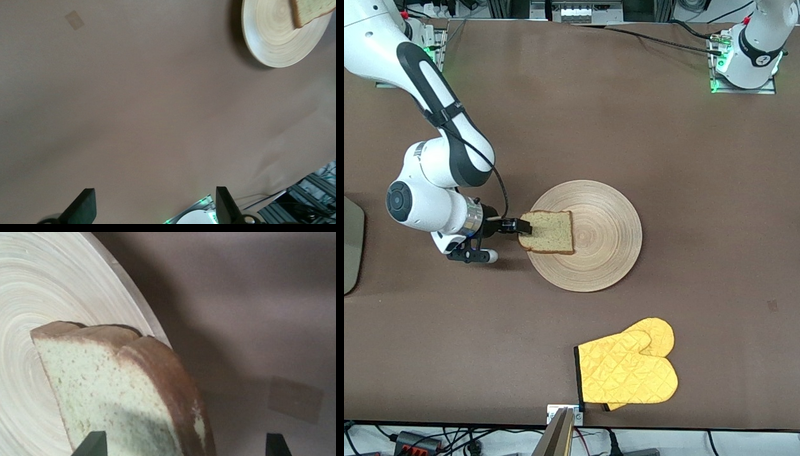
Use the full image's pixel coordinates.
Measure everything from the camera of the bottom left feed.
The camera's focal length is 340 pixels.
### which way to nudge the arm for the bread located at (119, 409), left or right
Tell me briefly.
left

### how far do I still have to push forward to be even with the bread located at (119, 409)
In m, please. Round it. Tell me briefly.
Roughly 0.01 m ahead of the tips.

